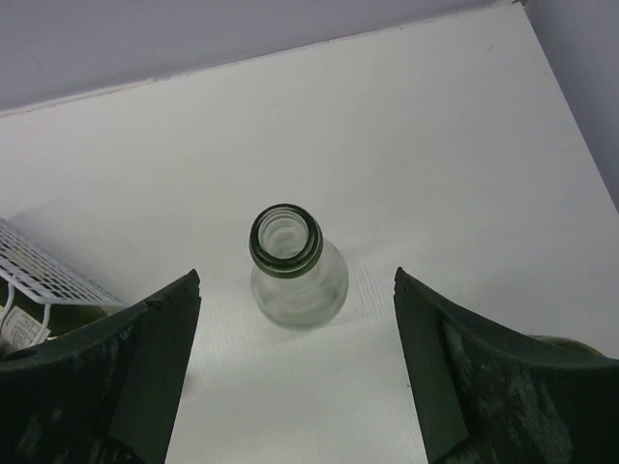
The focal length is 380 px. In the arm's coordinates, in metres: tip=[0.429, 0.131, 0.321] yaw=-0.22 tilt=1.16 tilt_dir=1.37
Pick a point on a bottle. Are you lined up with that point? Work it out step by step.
Bottle: at (300, 273)
Where the gripper would land if lowered straight down: (310, 314)
Error right in the picture ≈ 0.001 m
Error up in the picture ≈ 0.006 m
Picture right, in the arm's axes = (cos(yaw), sin(yaw)) = (cos(-0.22), sin(-0.22)) = (0.976, -0.218)
Picture up, in the arm's axes = (-sin(yaw), cos(yaw)) = (0.218, 0.976)
Move = error right * picture right + error up * picture up = 0.001 * (0.976, -0.218) + 0.006 * (0.218, 0.976) = (0.002, 0.006) m
Target = tip + move = (0.429, 0.131) + (0.002, 0.006) = (0.431, 0.137) m
Distance to move = sqrt(0.002^2 + 0.006^2) = 0.006 m
Lined up (within 0.02 m)? 0.006 < 0.02, so yes
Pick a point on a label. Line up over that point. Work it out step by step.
Label: at (20, 328)
Where the gripper would land if lowered straight down: (310, 314)
Error right in the picture ≈ -0.284 m
Error up in the picture ≈ -0.006 m
Picture right, in the arm's axes = (cos(yaw), sin(yaw)) = (cos(-0.22), sin(-0.22)) = (0.976, -0.218)
Picture up, in the arm's axes = (-sin(yaw), cos(yaw)) = (0.218, 0.976)
Move = error right * picture right + error up * picture up = -0.284 * (0.976, -0.218) + (-0.006) * (0.218, 0.976) = (-0.278, 0.056) m
Target = tip + move = (0.429, 0.131) + (-0.278, 0.056) = (0.151, 0.187) m
Distance to move = sqrt((-0.278)^2 + 0.056^2) = 0.284 m
Lined up before moving (within 0.02 m)? 0.284 >= 0.02, so no
